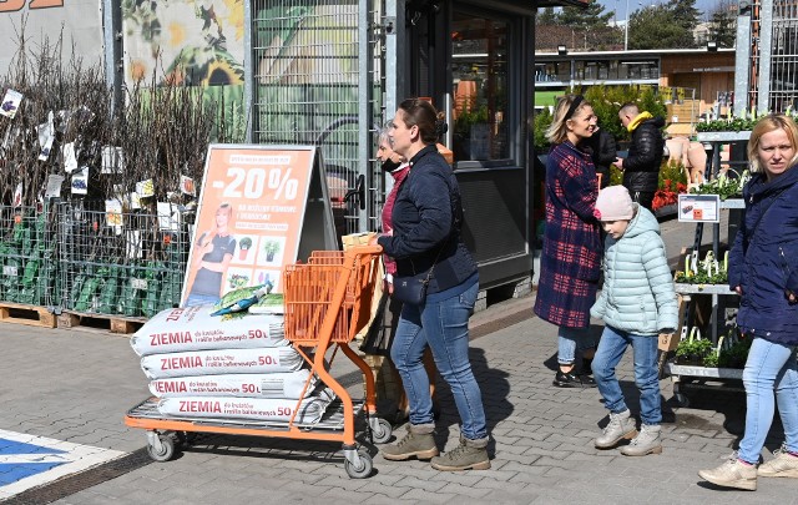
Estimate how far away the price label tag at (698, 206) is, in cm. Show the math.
Edge pixels: (677, 208), (720, 208)
Real span ≈ 24.3 cm
Span in pixels = 720 − 677 = 43 px
Focal length ≈ 1060 px
Depth = focal length × real span / span in pixels = 1060 × 24.3 / 43 = 599.0 cm
